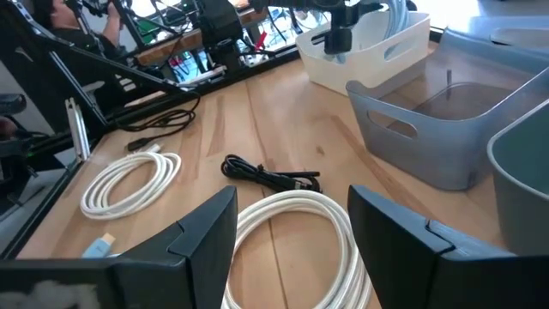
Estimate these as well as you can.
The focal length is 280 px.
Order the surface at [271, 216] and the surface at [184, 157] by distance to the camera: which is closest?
the surface at [271, 216]
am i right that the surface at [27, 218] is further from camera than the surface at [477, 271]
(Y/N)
Y
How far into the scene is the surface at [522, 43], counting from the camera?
29.2 cm
